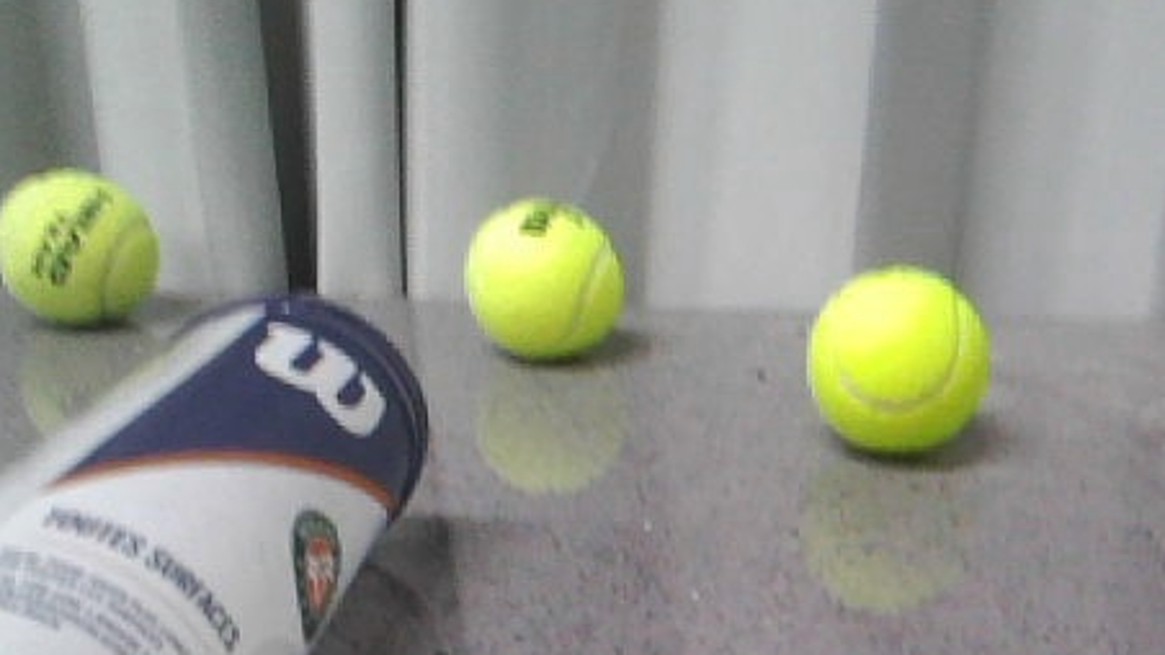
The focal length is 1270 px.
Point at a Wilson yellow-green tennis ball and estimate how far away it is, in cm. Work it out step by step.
Position in the image: (900, 341)
Opposite edges: (898, 266), (898, 452)
Span in pixels = 452 - 266 = 186 px
Actual span ≈ 6.7 cm
Depth = focal length * actual span / span in pixels = 1270 * 6.7 / 186 = 45.7 cm
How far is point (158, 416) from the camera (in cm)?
27.6
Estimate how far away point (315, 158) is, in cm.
63.9
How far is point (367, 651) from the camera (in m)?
0.326
